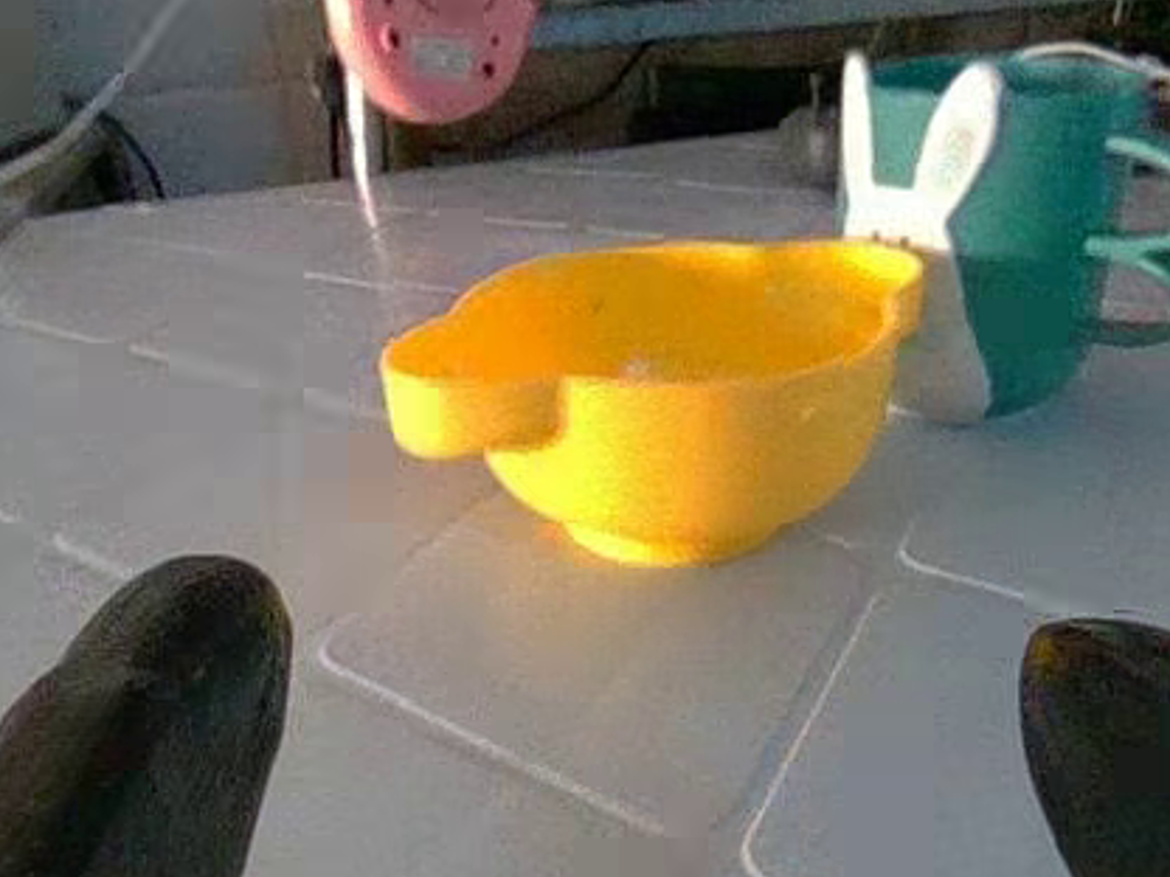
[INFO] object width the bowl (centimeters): 11.4
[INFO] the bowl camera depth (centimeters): 23.6
